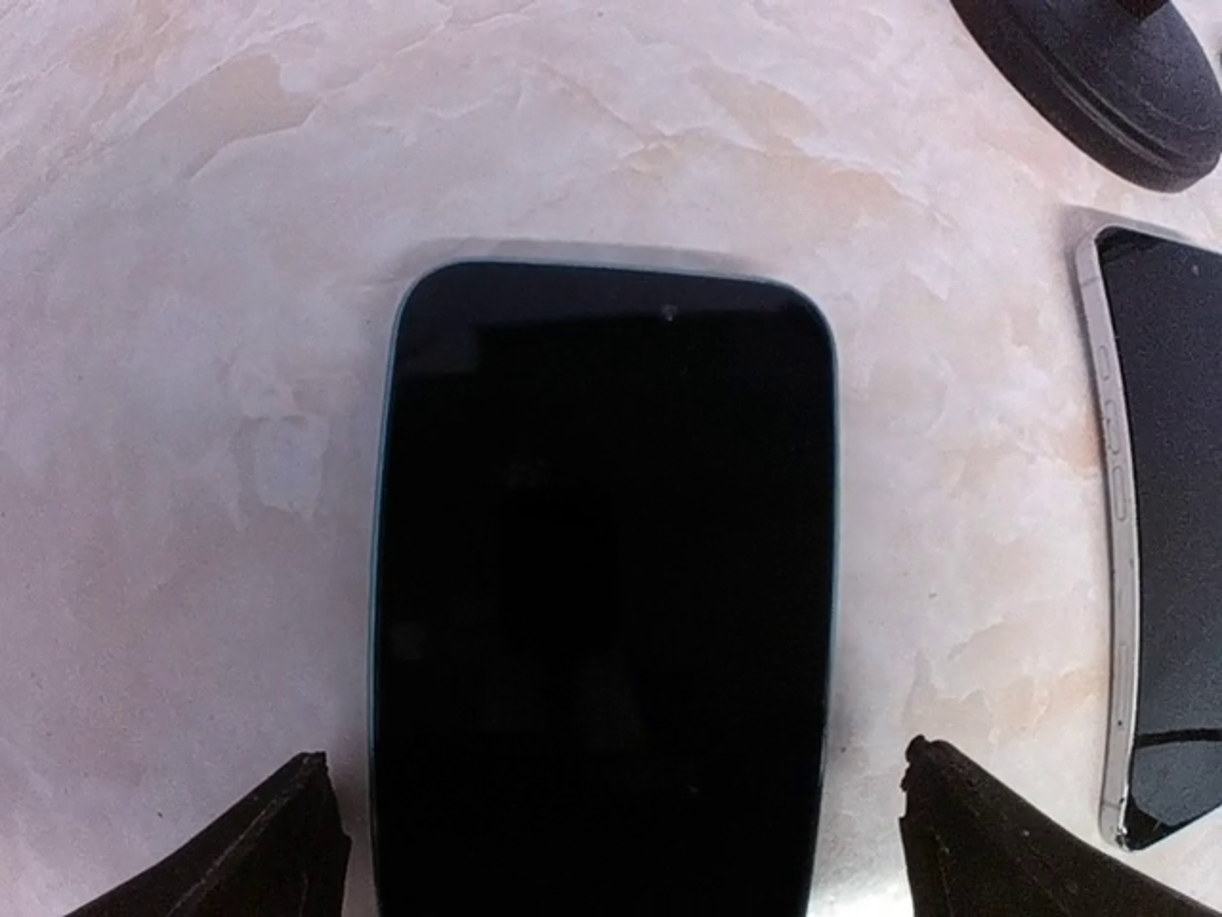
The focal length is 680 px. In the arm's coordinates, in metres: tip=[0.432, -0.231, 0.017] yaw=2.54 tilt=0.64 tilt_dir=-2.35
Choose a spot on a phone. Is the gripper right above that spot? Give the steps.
Phone: at (602, 595)
Where the gripper would land: (620, 792)
Gap right in the image ≈ -0.002 m
Gap up in the image ≈ 0.031 m
Image right, in the arm's axes = (cos(yaw), sin(yaw)) = (cos(2.54), sin(2.54)) = (-0.824, 0.566)
Image up, in the arm's axes = (-sin(yaw), cos(yaw)) = (-0.566, -0.824)
Move = gap right × image right + gap up × image up = -0.002 × (-0.824, 0.566) + 0.031 × (-0.566, -0.824) = (-0.016, -0.027) m
Goal = tip + move = (0.432, -0.231) + (-0.016, -0.027) = (0.416, -0.258) m
Distance to move = √((-0.016)² + (-0.027)²) = 0.031 m
Lined up (within 0.02 m)? 0.031 ≥ 0.02, so no
